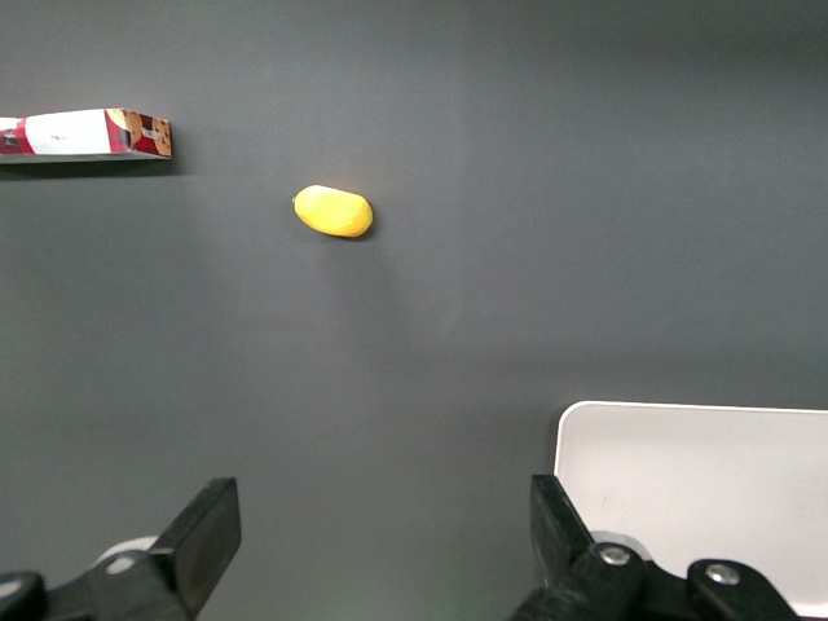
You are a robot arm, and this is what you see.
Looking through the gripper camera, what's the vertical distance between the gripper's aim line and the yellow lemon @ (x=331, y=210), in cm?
10.3 cm up
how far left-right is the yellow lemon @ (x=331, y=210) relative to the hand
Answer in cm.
7.8 cm left
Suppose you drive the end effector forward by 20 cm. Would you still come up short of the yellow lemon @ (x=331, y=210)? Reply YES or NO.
YES
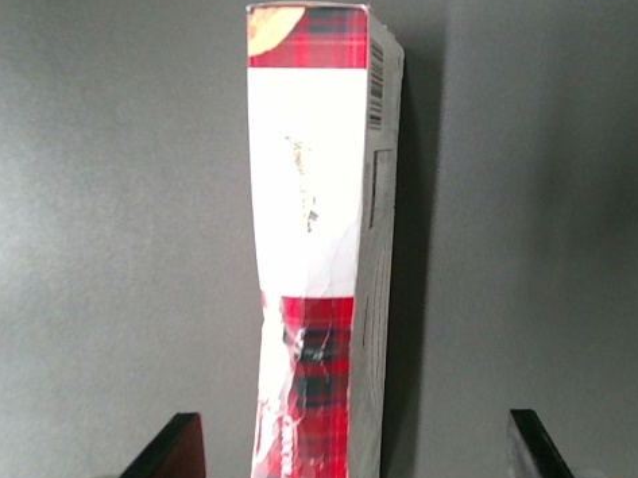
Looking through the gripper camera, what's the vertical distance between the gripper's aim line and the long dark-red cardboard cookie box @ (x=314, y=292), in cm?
3.4 cm up
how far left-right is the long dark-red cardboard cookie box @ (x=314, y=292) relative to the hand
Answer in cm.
1.3 cm left
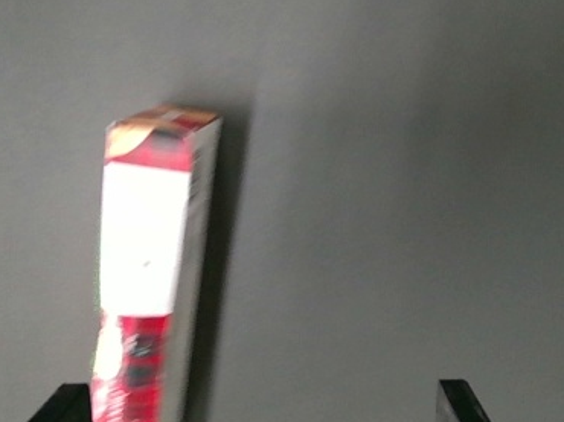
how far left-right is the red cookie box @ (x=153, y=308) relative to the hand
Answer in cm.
6.7 cm left
